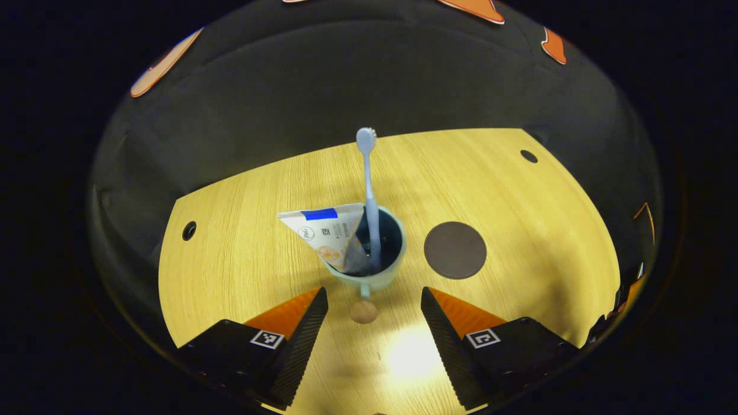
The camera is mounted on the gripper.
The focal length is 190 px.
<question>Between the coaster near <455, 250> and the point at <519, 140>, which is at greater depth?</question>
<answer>The point at <519, 140>.</answer>
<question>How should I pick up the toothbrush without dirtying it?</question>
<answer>Hold it by the handle and avoid touching the bristles.</answer>
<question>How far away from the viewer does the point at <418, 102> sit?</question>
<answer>334 millimetres.</answer>
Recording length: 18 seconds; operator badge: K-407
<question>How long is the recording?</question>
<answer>The recording is 18 seconds long.</answer>
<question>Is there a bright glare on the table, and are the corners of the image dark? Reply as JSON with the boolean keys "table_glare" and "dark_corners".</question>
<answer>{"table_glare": true, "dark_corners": true}</answer>
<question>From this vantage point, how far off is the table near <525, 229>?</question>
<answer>279 millimetres.</answer>
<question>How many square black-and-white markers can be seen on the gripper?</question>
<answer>Two markers</answer>
